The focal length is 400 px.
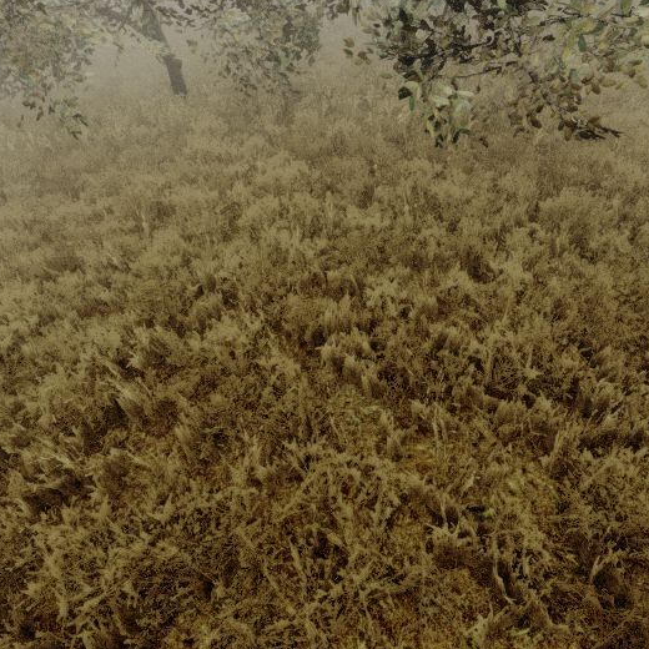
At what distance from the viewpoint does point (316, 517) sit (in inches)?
117

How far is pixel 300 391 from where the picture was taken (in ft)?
9.63

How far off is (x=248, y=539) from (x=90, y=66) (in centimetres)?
1984

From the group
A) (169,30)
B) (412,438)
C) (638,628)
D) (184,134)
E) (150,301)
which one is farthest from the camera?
(169,30)

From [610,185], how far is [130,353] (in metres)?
6.33

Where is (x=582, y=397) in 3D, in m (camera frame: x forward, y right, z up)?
(3.17, 2.07, -0.57)

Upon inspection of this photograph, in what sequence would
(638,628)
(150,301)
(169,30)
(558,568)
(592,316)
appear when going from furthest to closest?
(169,30)
(150,301)
(592,316)
(558,568)
(638,628)

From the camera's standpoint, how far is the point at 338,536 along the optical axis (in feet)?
8.59

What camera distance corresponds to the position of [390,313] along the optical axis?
4.02 meters

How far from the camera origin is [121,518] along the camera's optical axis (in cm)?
314

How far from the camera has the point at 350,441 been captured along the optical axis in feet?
11.0

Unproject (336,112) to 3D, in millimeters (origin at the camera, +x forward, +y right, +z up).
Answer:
(8193, 263, 4530)

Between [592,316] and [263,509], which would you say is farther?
[592,316]

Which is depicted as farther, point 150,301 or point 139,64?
point 139,64

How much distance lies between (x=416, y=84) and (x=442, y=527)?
14.6 ft

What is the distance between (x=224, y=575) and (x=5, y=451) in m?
2.19

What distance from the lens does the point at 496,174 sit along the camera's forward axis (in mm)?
5871

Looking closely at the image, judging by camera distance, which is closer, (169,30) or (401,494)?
(401,494)

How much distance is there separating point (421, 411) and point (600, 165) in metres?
4.43

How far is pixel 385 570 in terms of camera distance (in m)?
2.40

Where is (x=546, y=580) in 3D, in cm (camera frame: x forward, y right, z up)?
(234, 126, -145)

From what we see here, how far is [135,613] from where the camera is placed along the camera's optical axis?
100 inches

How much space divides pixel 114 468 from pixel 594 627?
11.0ft
